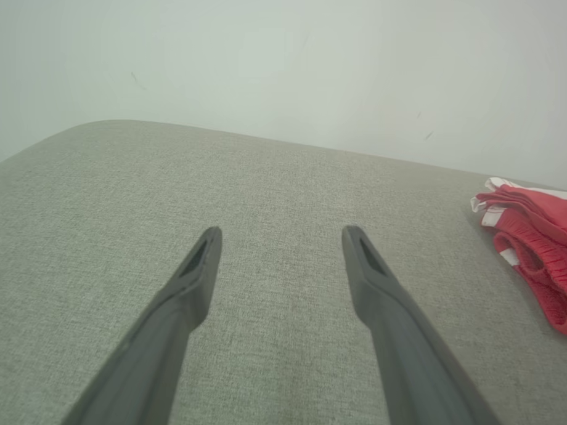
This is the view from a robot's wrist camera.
**I want to know how far the point at (233, 44) is from the camera. Answer in millimetres. No need to be exact. Leave out the unit.**
554

**Along the viewing direction, how far away is the point at (470, 330)? Answer in millimetres. No need to be exact. Leave out the unit.**
202

**Need depth of the point at (562, 380) from the camera. Answer in millimetres. No need to be exact. Leave out the unit.**
181

